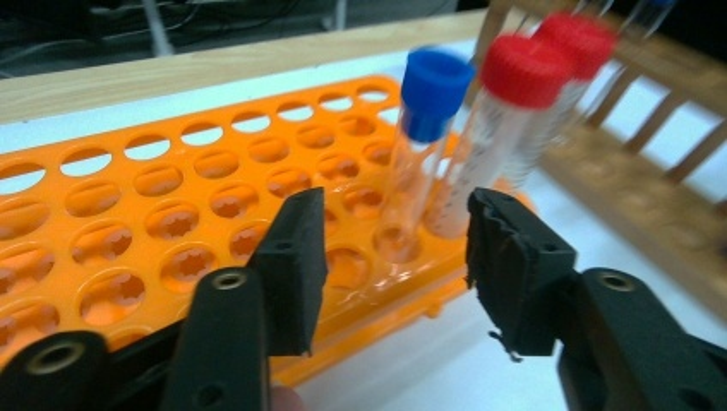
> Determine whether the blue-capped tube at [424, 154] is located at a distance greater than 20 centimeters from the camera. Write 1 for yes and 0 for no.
0
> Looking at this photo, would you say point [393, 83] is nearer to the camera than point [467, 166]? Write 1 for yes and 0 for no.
0
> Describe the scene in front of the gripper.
A black two-fingered gripper faces an orange plastic rack with rows of round holes, most of them empty. A few clear tubes with blue or red caps stand near one end of the rack. A wooden rack stands to the right on the white surface.
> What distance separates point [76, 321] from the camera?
10.6 centimeters.
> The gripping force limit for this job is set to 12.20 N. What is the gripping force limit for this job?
12.20 N
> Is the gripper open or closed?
The gripper is open.
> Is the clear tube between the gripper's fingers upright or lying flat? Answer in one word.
Upright
